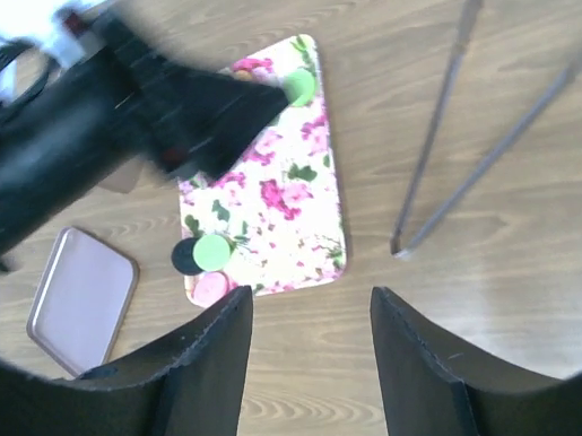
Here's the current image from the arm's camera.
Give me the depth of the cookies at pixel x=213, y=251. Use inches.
approximately 20.9 in
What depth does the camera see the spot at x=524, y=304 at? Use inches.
approximately 14.8 in
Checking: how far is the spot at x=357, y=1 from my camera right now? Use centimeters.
approximately 52.2 cm
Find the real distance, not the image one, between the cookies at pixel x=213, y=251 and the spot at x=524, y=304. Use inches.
approximately 13.3 in
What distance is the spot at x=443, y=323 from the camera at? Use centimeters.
approximately 40.5 cm
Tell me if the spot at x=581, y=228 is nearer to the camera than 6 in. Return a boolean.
false
